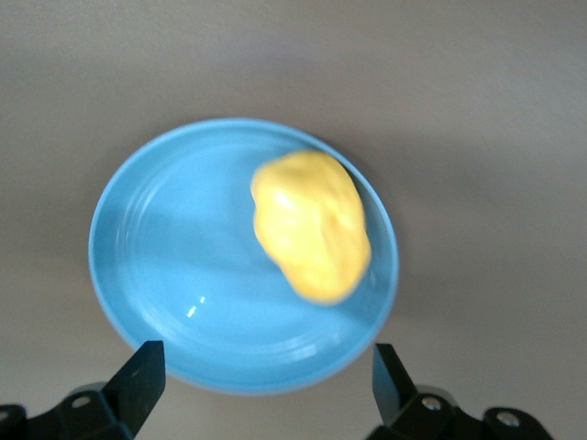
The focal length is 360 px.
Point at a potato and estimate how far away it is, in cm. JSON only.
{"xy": [309, 225], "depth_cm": 18.2}
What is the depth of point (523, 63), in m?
0.207
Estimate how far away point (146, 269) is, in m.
0.247
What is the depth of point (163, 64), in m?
0.209
